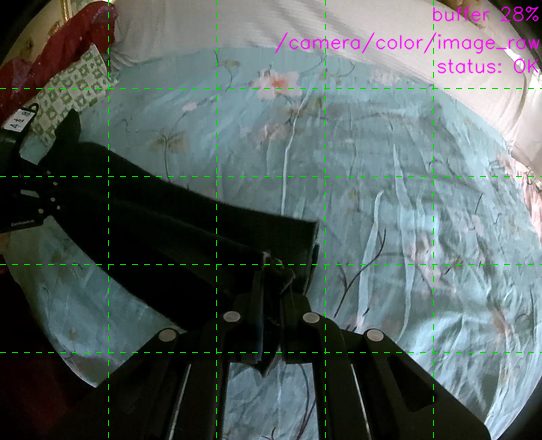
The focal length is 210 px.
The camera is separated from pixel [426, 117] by 26.5 cm.
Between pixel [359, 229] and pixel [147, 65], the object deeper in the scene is pixel [147, 65].
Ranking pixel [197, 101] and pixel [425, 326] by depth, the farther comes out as pixel [197, 101].
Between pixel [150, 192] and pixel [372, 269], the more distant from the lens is pixel [150, 192].
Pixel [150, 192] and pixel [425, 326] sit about 28.8 cm from each other.
